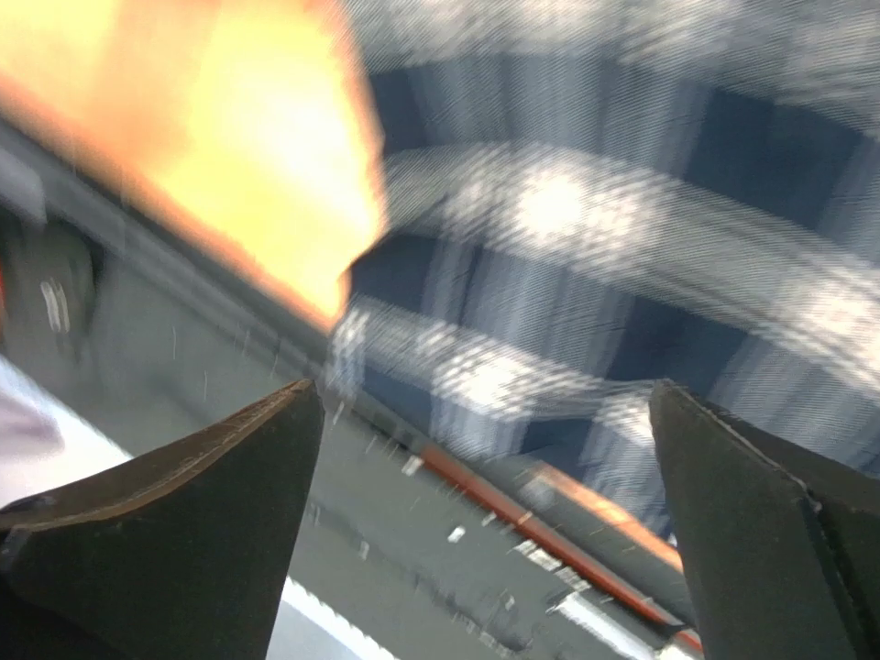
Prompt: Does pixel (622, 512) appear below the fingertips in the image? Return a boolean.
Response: true

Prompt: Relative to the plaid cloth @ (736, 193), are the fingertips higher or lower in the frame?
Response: lower

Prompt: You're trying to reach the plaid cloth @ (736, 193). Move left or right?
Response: right

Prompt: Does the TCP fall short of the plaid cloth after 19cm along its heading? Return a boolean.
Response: false

